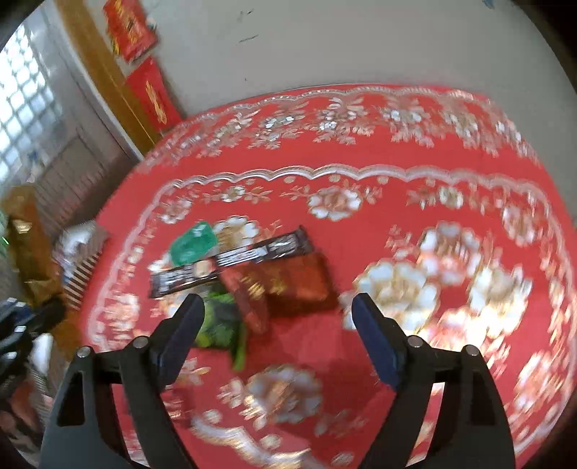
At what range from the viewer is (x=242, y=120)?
1.287 feet

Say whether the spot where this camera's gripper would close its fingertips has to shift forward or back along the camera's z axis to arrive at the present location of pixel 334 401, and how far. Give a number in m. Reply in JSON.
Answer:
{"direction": "back", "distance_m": 0.021}

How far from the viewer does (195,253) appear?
0.195 m

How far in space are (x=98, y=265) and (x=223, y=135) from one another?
1.050 feet

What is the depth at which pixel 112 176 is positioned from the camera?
58.4cm

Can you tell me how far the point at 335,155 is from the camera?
0.790 ft

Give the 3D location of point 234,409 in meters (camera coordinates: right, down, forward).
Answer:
(-0.030, 0.123, 0.120)

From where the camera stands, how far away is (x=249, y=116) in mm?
394

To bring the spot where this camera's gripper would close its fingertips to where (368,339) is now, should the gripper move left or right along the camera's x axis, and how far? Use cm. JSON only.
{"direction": "right", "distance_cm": 4.0}

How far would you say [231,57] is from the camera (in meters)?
0.393

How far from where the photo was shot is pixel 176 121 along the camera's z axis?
0.574 metres

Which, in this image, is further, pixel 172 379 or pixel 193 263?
pixel 193 263

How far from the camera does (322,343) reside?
134mm

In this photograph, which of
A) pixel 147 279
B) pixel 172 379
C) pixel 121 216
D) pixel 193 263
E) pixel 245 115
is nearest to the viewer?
pixel 172 379

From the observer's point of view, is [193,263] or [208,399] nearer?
[208,399]

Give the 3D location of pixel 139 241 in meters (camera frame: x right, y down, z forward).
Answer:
(-0.191, 0.007, 0.267)

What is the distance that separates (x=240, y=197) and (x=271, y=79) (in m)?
0.372

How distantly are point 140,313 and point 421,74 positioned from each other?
2.031 ft

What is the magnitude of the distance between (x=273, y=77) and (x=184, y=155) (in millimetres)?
276

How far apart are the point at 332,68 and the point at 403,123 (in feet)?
0.795

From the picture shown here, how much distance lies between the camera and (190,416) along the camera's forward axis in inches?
4.73

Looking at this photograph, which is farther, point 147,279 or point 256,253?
point 147,279

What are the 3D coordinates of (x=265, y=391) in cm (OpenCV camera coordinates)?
(-0.8, 10.5, 12.4)

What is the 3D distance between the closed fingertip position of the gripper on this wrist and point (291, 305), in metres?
0.010

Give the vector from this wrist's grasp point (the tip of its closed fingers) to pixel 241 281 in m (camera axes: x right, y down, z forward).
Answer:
(-0.023, -0.009, 0.003)

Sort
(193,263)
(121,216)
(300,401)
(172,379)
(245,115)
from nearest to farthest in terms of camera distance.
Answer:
(172,379) → (300,401) → (193,263) → (121,216) → (245,115)

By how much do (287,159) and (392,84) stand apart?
31.4 cm
